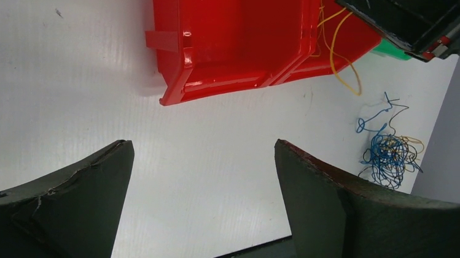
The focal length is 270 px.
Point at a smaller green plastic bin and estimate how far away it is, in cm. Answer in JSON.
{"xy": [385, 49], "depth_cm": 37.2}
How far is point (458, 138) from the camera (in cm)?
63.7
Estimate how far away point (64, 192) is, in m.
0.08
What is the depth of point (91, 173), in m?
0.10
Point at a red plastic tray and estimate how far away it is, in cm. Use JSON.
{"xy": [235, 10], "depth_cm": 27.1}
